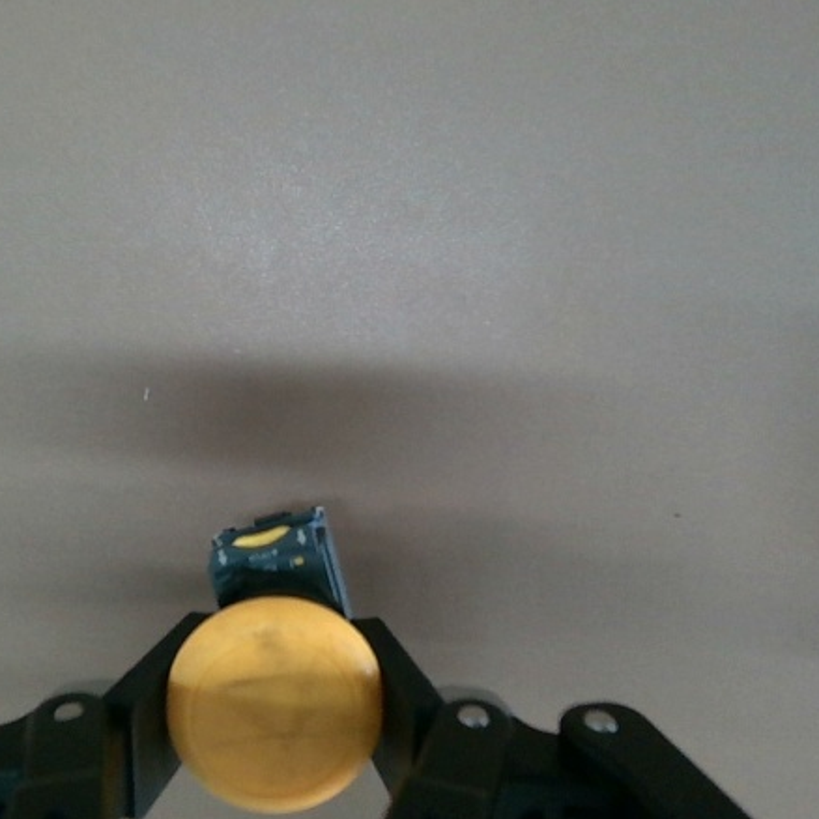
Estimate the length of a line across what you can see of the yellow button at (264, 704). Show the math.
True size ≈ 3.8 cm
Edges: (167, 704), (380, 704)
Size in pixels = 380 − 167 = 213 px
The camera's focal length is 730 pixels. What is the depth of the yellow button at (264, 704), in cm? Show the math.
Depth = focal length × true size ÷ size in pixels = 730 × 3.8 ÷ 213 = 13.0 cm
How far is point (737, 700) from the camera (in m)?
0.24
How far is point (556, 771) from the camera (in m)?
0.11
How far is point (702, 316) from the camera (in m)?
0.22
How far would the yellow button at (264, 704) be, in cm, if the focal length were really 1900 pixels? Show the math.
Depth = focal length × true size ÷ size in pixels = 1900 × 3.8 ÷ 213 = 33.9 cm
